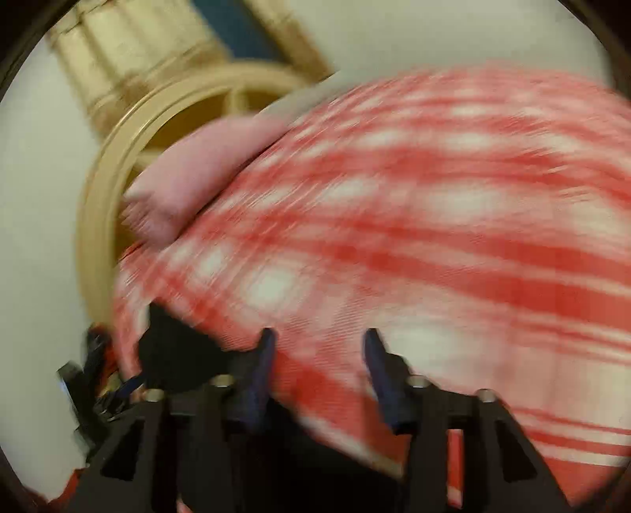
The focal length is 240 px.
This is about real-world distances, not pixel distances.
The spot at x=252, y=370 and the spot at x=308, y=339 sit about 10.6 cm from each other.
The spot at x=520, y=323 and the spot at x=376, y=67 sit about 168.4 cm from each other.
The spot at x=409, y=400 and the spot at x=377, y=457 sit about 7.5 cm from each other.
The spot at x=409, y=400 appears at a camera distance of 7.2 cm.
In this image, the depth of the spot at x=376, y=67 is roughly 110.6 cm.
